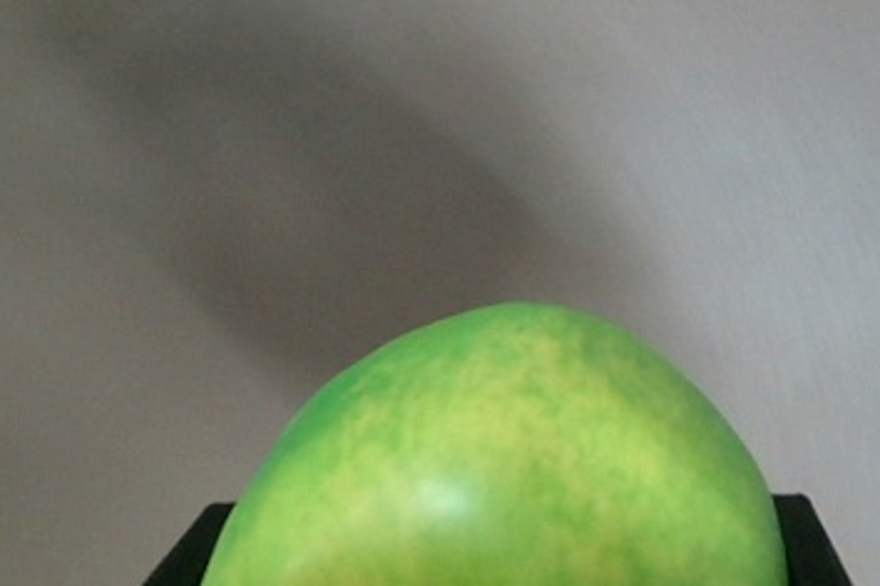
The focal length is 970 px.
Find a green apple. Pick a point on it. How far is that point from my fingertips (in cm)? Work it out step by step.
Where the fingertips would meet: at (509, 525), depth: about 16.4 cm
Green apple: at (498, 554), depth: about 10.2 cm
Forward = object depth - fingertip depth = 10.2 - 16.4 = -6.2 cm
Right of the fingertips: about 0.3 cm
Down from the fingertips: about -1.9 cm
Total distance = sqrt(forward^2 + right^2 + down^2) = sqrt((-6.2)^2 + 0.3^2 + (-1.9)^2) = 6.5 cm
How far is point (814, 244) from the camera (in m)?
0.250
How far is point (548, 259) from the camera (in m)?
0.251
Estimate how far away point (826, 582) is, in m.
0.123
